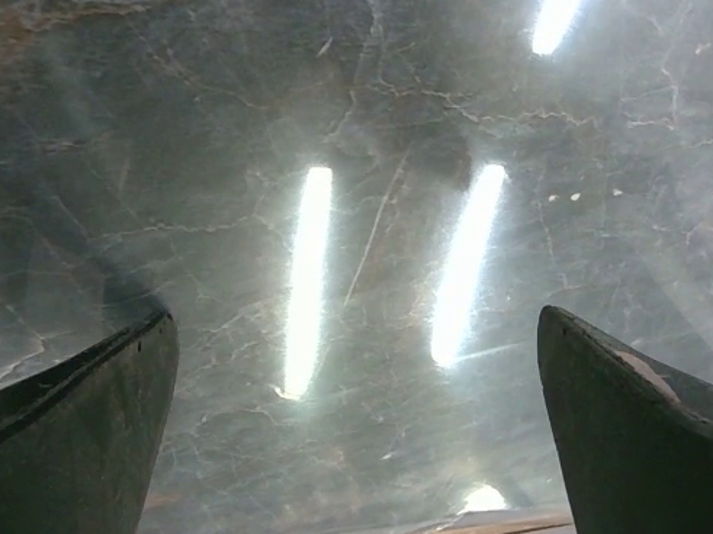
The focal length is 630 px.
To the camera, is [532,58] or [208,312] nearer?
[532,58]

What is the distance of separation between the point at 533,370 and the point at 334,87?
152mm

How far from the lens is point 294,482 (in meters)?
0.238

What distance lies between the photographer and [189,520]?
0.235 meters

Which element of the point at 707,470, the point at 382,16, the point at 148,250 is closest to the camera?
the point at 707,470

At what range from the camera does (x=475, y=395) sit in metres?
0.232

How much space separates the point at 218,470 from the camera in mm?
213

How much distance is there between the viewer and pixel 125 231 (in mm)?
127

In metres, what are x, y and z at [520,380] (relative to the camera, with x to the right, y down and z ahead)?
(0.061, 0.042, 0.234)

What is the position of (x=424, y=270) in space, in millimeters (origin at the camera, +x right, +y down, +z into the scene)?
(18, 1, 167)

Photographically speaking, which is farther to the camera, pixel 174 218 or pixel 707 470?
pixel 174 218

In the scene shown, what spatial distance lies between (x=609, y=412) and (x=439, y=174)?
63 mm

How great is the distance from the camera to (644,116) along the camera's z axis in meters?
0.148

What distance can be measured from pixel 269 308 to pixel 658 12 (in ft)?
0.361

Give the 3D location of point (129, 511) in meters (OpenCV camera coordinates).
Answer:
(-0.043, 0.046, 0.120)

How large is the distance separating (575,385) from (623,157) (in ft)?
0.223

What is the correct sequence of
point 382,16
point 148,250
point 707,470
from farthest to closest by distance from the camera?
point 148,250, point 382,16, point 707,470

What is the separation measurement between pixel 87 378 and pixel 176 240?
3.9 centimetres

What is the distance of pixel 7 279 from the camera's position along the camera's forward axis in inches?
4.99

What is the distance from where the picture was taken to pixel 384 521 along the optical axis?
29.8 cm

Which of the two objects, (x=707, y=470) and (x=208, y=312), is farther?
(x=208, y=312)

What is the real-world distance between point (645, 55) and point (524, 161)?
34mm

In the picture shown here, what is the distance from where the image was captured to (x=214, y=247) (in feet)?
0.451
